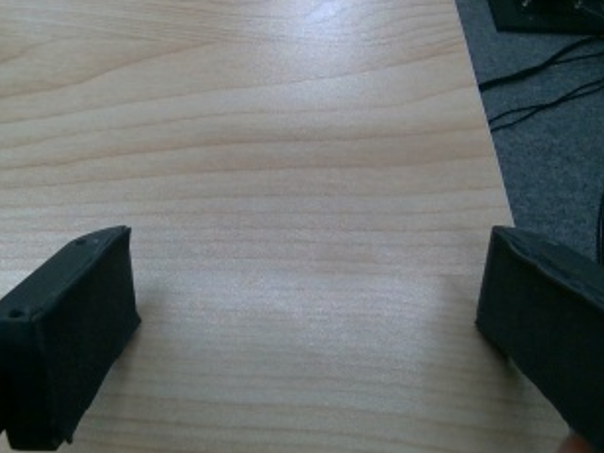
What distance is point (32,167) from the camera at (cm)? around 11.8cm
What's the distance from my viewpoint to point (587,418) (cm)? around 6.6cm
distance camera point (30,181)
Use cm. around 11.6cm
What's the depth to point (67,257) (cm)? around 7.2cm
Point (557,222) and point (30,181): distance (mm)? around 1141mm
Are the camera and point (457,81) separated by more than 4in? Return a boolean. true
